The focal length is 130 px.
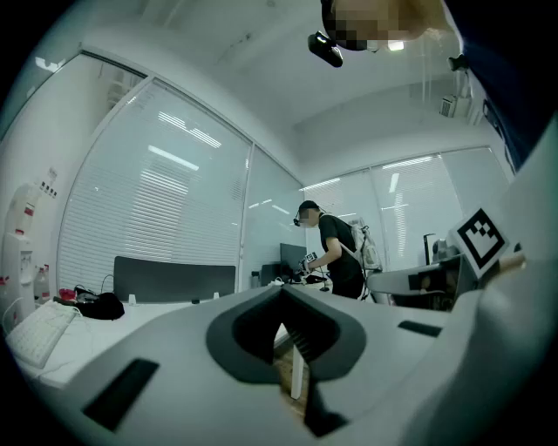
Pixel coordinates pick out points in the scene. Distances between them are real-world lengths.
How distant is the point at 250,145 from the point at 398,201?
1.956 meters

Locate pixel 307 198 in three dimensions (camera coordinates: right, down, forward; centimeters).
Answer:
(45.9, -42.4, 215.6)

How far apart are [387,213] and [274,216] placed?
1.434 m

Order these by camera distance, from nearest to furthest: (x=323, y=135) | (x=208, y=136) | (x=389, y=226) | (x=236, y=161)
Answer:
1. (x=208, y=136)
2. (x=236, y=161)
3. (x=389, y=226)
4. (x=323, y=135)

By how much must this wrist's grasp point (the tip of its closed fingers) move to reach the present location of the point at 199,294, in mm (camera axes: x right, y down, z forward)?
(-532, 413, 604)

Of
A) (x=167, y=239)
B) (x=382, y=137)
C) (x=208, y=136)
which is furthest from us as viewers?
(x=382, y=137)

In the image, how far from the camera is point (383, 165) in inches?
59.07

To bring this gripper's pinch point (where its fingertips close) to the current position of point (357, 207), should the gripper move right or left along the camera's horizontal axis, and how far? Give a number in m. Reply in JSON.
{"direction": "right", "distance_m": 1.062}

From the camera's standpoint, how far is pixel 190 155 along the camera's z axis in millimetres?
823

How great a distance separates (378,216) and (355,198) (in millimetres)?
416

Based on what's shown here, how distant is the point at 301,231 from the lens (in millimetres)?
1960

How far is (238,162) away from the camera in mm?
1201

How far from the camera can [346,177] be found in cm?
183.7

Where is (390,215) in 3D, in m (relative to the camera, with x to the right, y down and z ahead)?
(1.386, -0.098, 1.370)

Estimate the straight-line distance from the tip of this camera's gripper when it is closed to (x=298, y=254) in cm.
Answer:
141.8

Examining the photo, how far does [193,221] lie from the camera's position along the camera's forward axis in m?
0.810

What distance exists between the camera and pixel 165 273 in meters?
0.581

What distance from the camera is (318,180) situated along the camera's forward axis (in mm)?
2098

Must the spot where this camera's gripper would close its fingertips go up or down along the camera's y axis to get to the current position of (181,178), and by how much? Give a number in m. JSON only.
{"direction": "up", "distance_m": 0.370}

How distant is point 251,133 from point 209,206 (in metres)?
1.032

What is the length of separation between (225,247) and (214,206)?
33.0 centimetres

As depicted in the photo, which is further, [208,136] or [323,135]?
[323,135]

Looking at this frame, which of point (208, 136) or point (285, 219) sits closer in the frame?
point (208, 136)

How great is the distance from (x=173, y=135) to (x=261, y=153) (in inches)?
38.27

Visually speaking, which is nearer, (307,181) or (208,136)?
(208,136)

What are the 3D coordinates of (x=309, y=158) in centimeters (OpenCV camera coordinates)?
(54.7, -117.9, 222.6)

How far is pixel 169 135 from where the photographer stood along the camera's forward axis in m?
0.683
